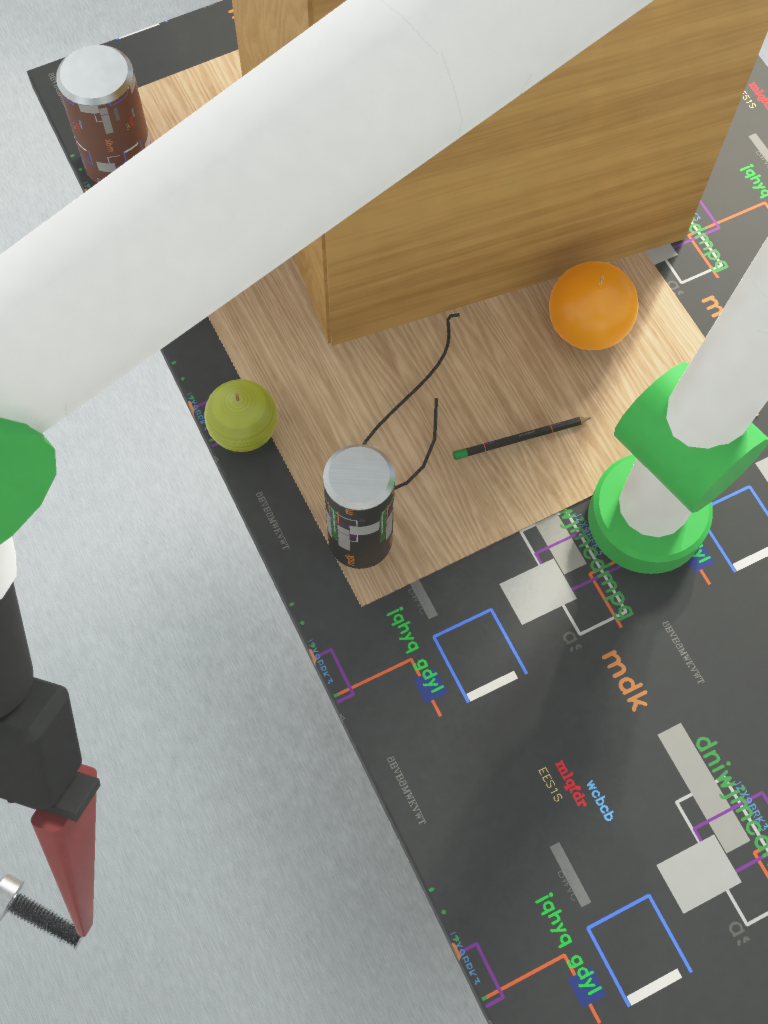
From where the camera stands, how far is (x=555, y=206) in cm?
102.9

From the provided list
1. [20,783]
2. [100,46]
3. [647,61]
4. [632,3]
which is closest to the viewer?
[632,3]

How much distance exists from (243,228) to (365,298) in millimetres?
661

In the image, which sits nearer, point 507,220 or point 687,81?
point 687,81

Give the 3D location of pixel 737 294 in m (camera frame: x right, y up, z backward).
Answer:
(0.217, 0.133, -0.765)

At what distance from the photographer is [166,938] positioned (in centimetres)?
168.1

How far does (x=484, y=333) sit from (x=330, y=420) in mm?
162

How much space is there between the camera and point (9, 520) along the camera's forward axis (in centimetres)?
45.4

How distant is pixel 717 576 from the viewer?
103.0 centimetres

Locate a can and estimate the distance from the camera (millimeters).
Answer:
(102, 108), 1065 millimeters

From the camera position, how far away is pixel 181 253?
0.401 m

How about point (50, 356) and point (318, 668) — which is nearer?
point (50, 356)

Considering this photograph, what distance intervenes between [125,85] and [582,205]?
402 mm

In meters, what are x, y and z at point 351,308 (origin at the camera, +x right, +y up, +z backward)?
(-0.028, 0.173, -1.062)

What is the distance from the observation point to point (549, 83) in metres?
0.882

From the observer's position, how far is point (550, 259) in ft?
3.621

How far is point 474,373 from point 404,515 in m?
0.149

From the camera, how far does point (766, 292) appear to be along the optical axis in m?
0.733
